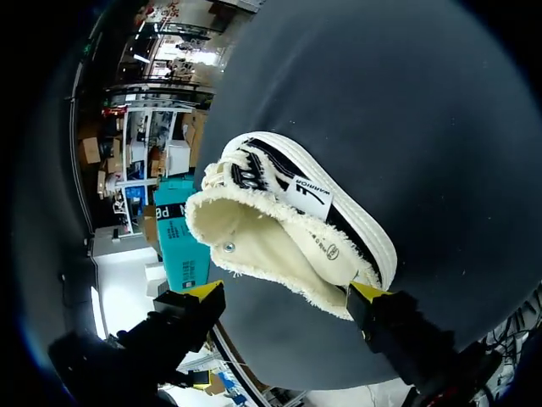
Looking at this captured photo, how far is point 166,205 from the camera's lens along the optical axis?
435mm

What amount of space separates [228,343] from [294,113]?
1.381 metres

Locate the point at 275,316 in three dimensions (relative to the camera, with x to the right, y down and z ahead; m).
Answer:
(-0.013, 0.174, 0.273)

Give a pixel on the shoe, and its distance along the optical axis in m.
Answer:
(288, 230), 0.174 m

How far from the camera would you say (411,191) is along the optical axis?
0.372 ft

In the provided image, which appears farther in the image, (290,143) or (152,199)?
(152,199)

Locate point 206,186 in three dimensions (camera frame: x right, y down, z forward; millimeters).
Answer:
(-86, -32, 184)

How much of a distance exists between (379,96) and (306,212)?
126mm

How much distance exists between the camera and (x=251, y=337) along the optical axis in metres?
0.369

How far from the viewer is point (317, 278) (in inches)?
5.93

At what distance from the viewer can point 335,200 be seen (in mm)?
134

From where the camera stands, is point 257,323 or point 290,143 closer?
point 290,143

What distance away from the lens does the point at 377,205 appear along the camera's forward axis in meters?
0.138

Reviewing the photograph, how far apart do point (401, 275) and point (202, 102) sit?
2920 millimetres

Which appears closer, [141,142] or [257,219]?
[257,219]

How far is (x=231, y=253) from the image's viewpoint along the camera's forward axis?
0.500 ft

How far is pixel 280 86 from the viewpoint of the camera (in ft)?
0.674

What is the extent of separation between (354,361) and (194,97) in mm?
3093
